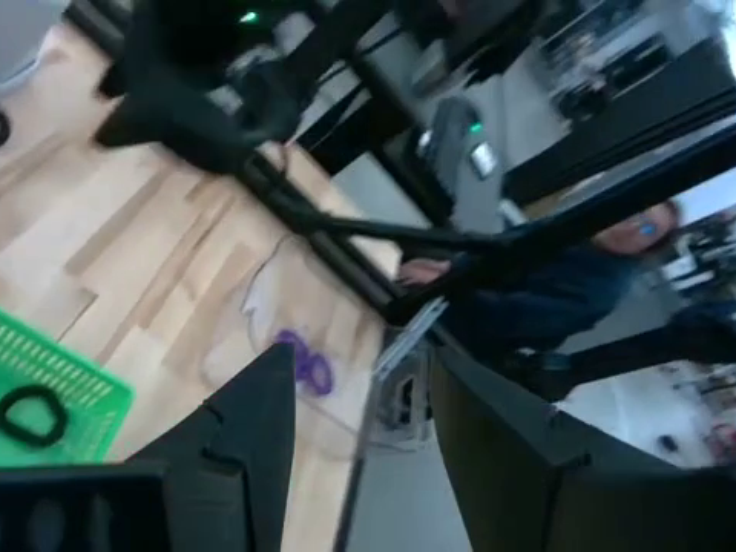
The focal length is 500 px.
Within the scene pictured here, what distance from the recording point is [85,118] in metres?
0.556

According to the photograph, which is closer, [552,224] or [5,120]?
[5,120]

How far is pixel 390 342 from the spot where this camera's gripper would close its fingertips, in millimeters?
675

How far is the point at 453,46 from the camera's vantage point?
2.793 feet

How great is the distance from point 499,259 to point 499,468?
62.5 centimetres

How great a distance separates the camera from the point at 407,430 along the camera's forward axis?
0.597 meters

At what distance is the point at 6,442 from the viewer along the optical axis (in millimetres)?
365

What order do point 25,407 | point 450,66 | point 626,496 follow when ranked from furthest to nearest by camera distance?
point 450,66 > point 25,407 > point 626,496

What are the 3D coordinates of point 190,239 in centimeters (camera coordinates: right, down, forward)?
(-21.5, -4.4, 58.5)

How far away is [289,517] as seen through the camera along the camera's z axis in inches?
20.36

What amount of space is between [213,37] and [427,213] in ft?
2.565

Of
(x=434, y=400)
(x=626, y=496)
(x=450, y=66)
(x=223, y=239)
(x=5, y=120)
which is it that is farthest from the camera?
(x=450, y=66)

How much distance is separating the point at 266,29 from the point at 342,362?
0.491m

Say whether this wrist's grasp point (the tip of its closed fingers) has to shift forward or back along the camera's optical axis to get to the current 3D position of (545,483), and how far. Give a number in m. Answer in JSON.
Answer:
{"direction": "back", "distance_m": 0.045}

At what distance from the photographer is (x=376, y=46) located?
36.08 inches

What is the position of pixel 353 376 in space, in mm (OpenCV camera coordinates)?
(-22, 140, 692)

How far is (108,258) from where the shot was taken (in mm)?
495

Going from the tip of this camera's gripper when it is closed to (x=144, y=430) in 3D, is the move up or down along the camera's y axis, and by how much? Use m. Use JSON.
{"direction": "down", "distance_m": 0.124}

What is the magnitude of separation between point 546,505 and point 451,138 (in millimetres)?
1130

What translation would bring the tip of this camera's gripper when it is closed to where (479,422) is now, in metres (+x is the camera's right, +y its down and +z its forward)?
(0.018, 0.004, -0.027)

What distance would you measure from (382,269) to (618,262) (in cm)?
77.3

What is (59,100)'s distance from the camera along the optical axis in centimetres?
54.1

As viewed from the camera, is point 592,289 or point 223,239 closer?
point 223,239

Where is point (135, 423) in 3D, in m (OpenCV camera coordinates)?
(-0.217, 0.138, 0.443)

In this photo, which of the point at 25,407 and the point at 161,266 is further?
the point at 161,266

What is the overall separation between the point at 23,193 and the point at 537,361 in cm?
74.5

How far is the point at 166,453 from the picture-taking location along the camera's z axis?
2.31 inches
